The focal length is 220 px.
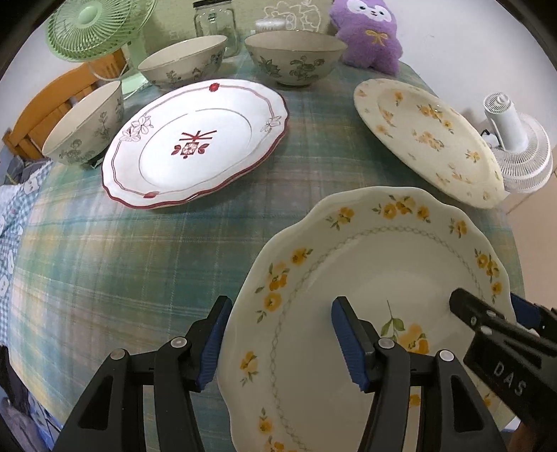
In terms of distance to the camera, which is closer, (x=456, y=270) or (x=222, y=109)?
(x=456, y=270)

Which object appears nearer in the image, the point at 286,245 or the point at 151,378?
the point at 151,378

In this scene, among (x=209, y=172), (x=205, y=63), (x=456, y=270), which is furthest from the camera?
(x=205, y=63)

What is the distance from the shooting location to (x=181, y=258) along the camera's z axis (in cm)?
14.3

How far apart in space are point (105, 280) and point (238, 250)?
0.388 ft

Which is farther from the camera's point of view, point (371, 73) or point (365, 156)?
point (371, 73)

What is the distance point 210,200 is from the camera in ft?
0.541

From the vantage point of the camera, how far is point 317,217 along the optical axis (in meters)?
0.115

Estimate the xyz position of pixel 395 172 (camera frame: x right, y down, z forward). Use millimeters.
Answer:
(109, -52, 180)

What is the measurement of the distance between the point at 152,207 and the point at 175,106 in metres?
0.149

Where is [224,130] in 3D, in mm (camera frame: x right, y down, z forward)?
(-52, -94, 194)

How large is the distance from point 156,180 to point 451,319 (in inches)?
10.27

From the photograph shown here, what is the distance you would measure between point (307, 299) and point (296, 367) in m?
0.039

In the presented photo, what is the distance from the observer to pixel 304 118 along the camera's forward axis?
21.3 centimetres

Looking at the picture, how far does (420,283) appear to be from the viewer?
0.125 meters

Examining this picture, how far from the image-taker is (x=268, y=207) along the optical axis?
0.162 m

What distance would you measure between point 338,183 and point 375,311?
10.4cm

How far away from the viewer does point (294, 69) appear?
19.5 cm

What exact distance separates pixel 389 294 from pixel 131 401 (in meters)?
0.147

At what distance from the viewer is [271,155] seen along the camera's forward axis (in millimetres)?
186

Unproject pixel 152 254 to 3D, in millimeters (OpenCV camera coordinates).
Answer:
(-96, 20, 145)

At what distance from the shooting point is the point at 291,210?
16.0 cm

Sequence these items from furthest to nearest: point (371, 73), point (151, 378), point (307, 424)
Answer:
point (371, 73), point (307, 424), point (151, 378)
